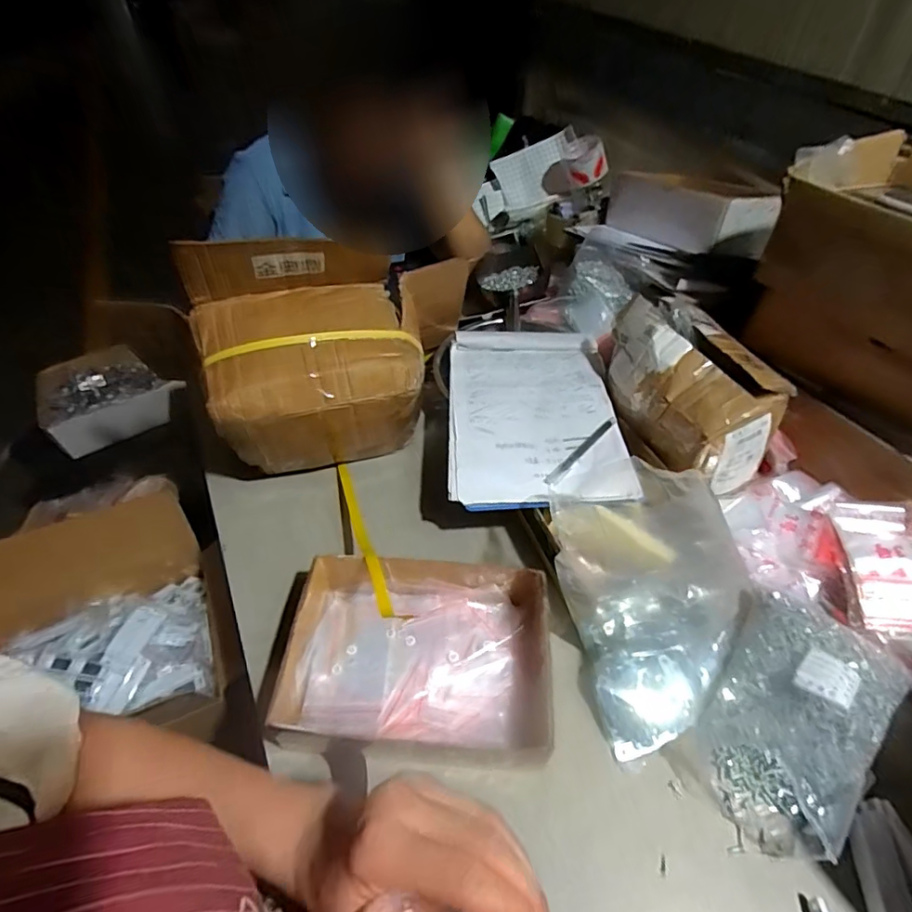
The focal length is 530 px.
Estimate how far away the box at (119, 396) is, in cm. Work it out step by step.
Edges: (48, 434), (183, 381)
Physical span ≈ 31.0 cm
Span in the image = sqrt((183 - 48)^2 + (434 - 381)^2) = 145 px
Distance from the camera = focal length * physical span / span in the image = 530 * 31.0 / 145 = 113.3 cm
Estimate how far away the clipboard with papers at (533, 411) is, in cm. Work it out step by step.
Edges: (448, 489), (642, 490)
Physical span ≈ 25.5 cm
Span in the image = sqrt((642 - 448)^2 + (490 - 489)^2) = 194 px
Distance from the camera = focal length * physical span / span in the image = 530 * 25.5 / 194 = 69.7 cm
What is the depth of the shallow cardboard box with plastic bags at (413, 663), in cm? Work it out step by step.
Edges: (280, 663), (551, 663)
Physical span ≈ 27.5 cm
Span in the image = 551 - 280 = 271 px
Distance from the camera = focal length * physical span / span in the image = 530 * 27.5 / 271 = 53.8 cm
